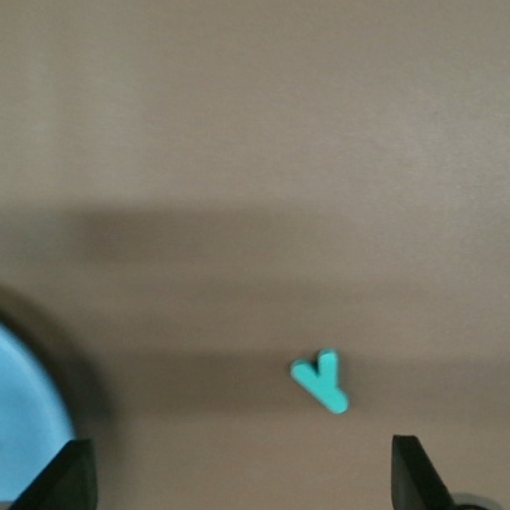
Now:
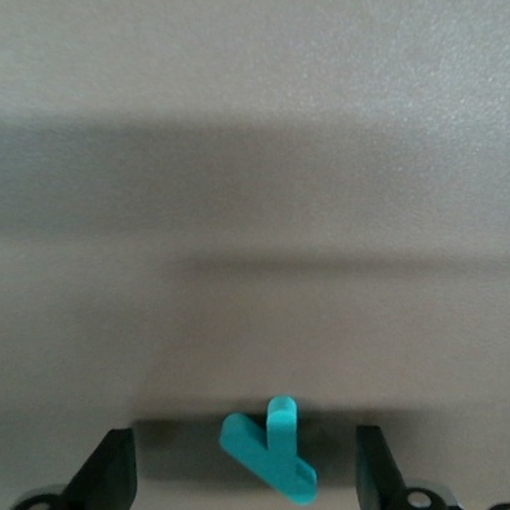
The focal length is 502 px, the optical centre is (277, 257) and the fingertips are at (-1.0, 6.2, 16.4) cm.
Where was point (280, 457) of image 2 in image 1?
[326, 383]
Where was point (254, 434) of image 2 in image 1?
[310, 369]
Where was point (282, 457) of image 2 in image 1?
[327, 383]
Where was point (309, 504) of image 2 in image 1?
[342, 412]
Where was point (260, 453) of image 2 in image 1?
[313, 379]
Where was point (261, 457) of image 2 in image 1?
[314, 381]
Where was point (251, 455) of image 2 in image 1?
[308, 381]
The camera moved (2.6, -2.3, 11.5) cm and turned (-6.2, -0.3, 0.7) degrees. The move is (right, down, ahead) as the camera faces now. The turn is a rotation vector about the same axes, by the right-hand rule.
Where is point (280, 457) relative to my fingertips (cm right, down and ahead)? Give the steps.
Match in image 1: (326, 383)
Lens distortion: small
Corrected for the turn = (326, 383) rotated by (6.2, 0.3, -0.7) degrees = (329, 326)
Shift in y = 326 - 457 = -131 px
Pixels from centre = 326 - 257 = 69 px
Depth = (focal length × move down - pixels from centre × move ahead) / shift = (502 × (-2.3) - 69 × 11.5) / (-131) = (-1154.6 - 793.5) / (-131) = -1948.1 / (-131) = 14.9 cm
Right of the camera = (x - centre x) × depth / focal length = (280 - 277) × 14.9 / 502 = 0.1 cm
Down from the camera = (y - centre y) × depth / focal length = (457 - 257) × 14.9 / 502 = 5.9 cm
From the fingertips = (right, down, depth) - fingertips = (0.1, 5.9, 14.9) - (-1.0, 6.2, 16.4) = (1.1, -0.3, -1.5) cm
Is that point where the fingertips would close? yes
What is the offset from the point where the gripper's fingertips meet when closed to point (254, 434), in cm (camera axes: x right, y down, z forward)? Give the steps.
Match in image 1: (310, 369)
Lens distortion: small
Corrected for the turn = (310, 369) rotated by (6.2, 0.3, -0.7) degrees = (313, 313)
Shift in y = 313 - 434 = -121 px
Pixels from centre = 313 - 257 = 56 px
Depth = (focal length × move down - pixels from centre × move ahead) / shift = (502 × (-2.3) - 56 × 11.5) / (-121) = (-1154.6 - 644) / (-121) = -1798.6 / (-121) = 14.9 cm
Right of the camera = (x - centre x) × depth / focal length = (254 - 277) × 14.9 / 502 = -0.7 cm
Down from the camera = (y - centre y) × depth / focal length = (434 - 257) × 14.9 / 502 = 5.3 cm
From the fingertips = (right, down, depth) - fingertips = (-0.7, 5.3, 14.9) - (-1.0, 6.2, 16.4) = (0.3, -0.9, -1.5) cm
Is that point where the fingertips would close? maybe
